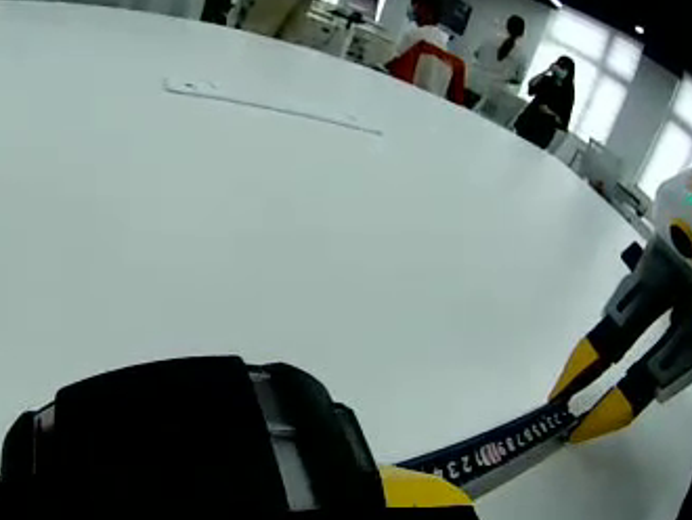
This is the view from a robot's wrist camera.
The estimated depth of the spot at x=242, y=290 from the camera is 227 millimetres.
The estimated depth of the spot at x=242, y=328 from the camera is 205 millimetres.
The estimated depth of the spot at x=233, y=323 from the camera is 205 millimetres.
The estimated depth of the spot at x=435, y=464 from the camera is 179 millimetres.
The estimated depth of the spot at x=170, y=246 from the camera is 228 millimetres.
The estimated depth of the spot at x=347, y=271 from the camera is 286 millimetres.
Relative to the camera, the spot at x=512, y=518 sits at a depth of 187 millimetres.
